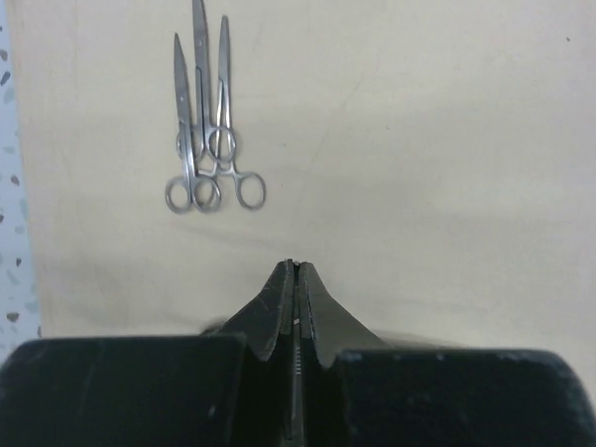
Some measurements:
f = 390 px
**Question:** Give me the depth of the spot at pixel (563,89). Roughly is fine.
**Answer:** 23 cm

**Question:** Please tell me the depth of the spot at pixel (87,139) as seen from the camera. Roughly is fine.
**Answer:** 34 cm

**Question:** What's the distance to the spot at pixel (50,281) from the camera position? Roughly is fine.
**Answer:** 39 cm

